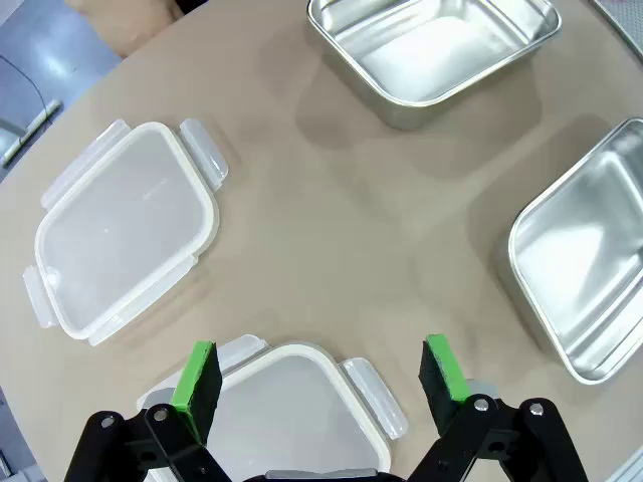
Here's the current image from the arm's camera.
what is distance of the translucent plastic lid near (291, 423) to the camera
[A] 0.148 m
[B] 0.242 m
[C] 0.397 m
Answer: [B] 0.242 m
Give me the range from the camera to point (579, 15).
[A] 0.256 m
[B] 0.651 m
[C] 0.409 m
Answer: [A] 0.256 m
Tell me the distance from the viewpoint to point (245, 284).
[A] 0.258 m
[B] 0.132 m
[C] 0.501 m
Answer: [A] 0.258 m
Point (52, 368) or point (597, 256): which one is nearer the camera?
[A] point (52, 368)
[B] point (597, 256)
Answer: [B] point (597, 256)
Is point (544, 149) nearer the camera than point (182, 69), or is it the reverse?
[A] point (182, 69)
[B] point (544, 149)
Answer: [B] point (544, 149)
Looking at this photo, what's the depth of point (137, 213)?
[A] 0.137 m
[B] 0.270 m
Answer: [B] 0.270 m
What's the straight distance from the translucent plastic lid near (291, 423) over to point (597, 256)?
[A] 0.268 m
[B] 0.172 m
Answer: [A] 0.268 m
